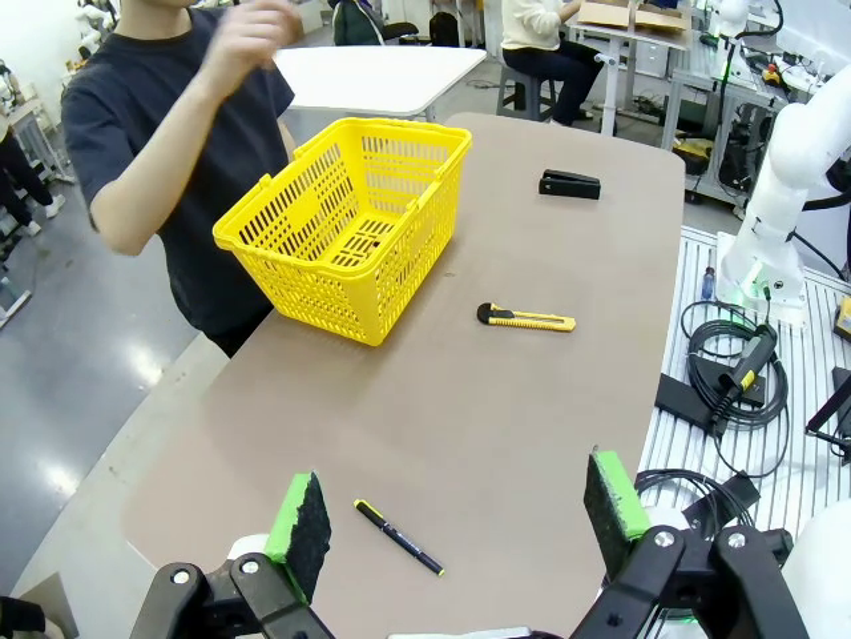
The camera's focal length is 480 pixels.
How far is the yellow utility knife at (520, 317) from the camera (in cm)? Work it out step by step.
Physical size ≈ 14.5 cm
Edges: (477, 312), (575, 324)
Size in pixels = √((575 - 477)² + (324 - 312)²) = 99 px
Depth = focal length × physical size / size in pixels = 480 × 14.5 / 99 = 70.3 cm
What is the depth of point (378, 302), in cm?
61.2
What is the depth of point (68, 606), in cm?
117.2
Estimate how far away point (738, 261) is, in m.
0.85
